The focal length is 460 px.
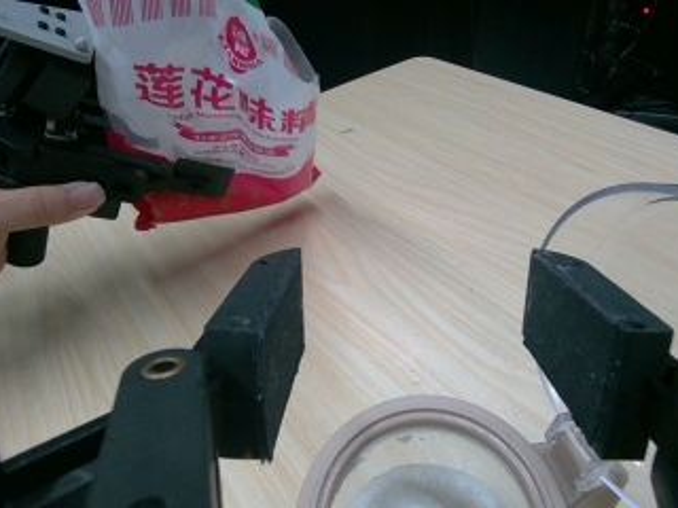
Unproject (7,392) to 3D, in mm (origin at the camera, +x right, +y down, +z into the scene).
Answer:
(-206, 87, 303)

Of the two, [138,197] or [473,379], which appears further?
[138,197]

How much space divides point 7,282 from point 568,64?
1535 millimetres

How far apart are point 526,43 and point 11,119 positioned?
1.489 m

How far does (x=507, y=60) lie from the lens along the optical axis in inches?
56.57

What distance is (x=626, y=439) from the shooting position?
70 mm

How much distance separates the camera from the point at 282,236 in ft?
1.252

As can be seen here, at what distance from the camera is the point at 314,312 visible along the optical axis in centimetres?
31.5

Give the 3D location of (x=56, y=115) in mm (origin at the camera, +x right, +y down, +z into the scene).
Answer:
(-146, -72, 250)

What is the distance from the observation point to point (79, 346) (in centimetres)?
32.3

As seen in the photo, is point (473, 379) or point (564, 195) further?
point (564, 195)

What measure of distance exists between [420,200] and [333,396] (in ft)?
0.647

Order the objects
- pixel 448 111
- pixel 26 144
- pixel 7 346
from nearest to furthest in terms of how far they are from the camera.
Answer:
pixel 26 144
pixel 7 346
pixel 448 111

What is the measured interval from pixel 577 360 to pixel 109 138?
27.4cm

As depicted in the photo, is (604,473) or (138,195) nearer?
(604,473)

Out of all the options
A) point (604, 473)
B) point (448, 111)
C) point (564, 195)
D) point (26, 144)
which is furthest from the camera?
point (448, 111)

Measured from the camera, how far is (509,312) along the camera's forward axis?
29.2cm

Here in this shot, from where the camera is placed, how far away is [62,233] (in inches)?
16.72

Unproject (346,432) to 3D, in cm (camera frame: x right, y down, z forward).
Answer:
(0.3, 5.9, 15.2)

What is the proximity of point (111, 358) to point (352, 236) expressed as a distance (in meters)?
0.189

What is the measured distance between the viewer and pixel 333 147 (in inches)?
18.92

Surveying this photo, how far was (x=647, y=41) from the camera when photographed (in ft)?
5.190

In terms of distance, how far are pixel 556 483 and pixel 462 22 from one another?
1550 millimetres
